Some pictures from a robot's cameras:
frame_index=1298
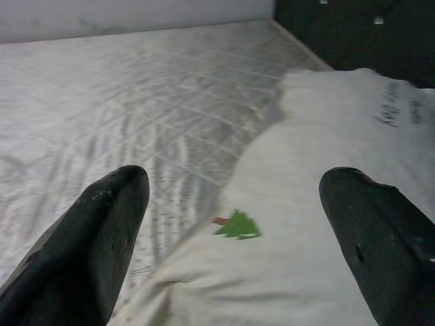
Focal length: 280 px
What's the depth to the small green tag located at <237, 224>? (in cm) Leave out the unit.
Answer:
30.6
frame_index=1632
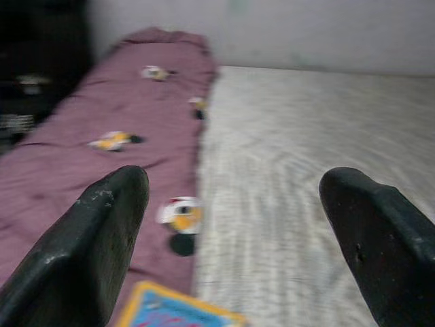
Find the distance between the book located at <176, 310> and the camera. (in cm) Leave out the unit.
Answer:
37.3
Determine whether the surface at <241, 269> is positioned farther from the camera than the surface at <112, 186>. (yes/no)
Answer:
yes
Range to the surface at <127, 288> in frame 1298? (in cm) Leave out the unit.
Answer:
39.3
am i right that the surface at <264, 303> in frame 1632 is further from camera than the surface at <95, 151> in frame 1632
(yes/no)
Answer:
no
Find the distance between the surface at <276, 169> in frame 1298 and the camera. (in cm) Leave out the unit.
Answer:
35.0
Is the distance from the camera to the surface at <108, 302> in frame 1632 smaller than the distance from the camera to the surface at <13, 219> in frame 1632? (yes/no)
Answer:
yes
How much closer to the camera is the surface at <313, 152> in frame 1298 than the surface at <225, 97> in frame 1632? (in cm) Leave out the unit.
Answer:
66.2
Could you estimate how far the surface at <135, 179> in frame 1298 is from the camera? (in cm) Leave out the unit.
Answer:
9.0
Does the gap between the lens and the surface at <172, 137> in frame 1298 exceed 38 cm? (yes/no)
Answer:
yes
